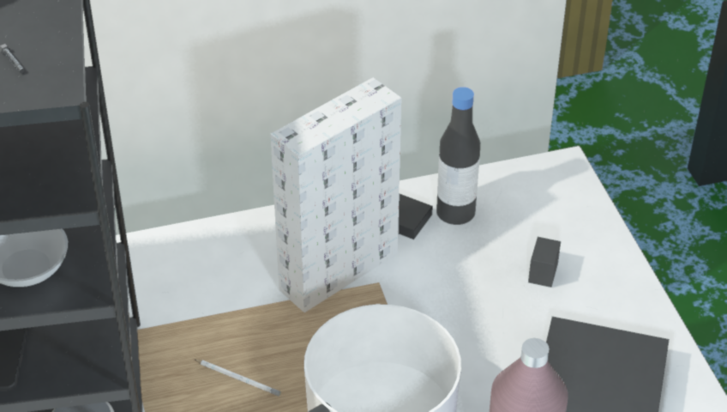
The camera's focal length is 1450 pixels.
Input: Which is further off, the box at (337, 192) or the bolt at (11, 57)?
A. the bolt B. the box
Output: B
Input: How far does the camera sit from the bottle at (459, 162)?
A. 1.29m B. 0.79m C. 2.11m D. 3.45m
Output: C
Input: Need depth of the bowl at (31, 257) from the camera.
A. 1.70m B. 0.94m
Output: A
Input: What depth would a depth sensor at the camera report for point (390, 385)?
A. 3.18m B. 1.22m C. 0.75m D. 1.96m
Output: D
Input: At what distance from the camera does point (68, 73) appear?
A. 3.06m B. 1.48m
Output: B
